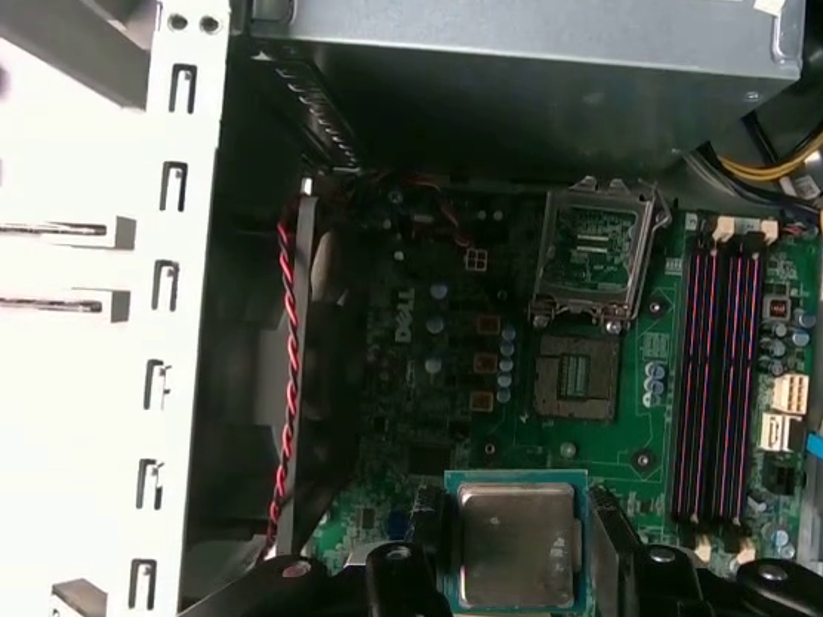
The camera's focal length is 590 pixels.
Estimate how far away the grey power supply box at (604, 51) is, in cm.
15.1
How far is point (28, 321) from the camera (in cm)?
30.3
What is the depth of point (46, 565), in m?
0.302
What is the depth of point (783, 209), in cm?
28.1
